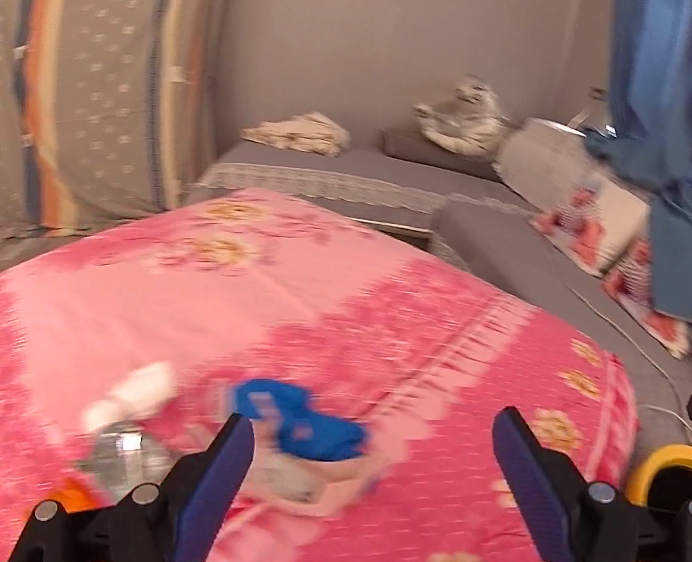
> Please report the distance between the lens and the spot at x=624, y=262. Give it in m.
0.98 meters
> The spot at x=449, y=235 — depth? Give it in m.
1.33 meters
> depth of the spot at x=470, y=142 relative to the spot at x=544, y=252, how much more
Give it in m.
0.92 meters
